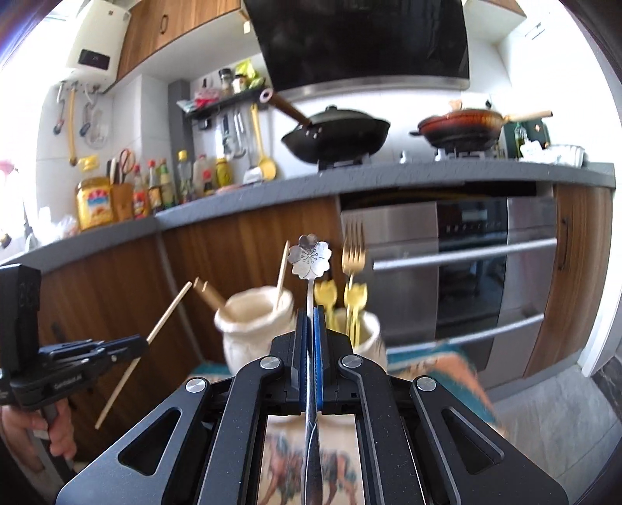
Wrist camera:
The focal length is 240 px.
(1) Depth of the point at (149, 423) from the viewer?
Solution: 4.4 cm.
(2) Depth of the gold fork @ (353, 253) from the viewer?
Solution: 28.1 cm.
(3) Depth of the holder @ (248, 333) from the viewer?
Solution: 20.2 cm.
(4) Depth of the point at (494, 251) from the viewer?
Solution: 39.0 cm.
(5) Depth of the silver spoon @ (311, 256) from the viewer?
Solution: 14.1 cm.
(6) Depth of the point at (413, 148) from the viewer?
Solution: 88.7 cm.
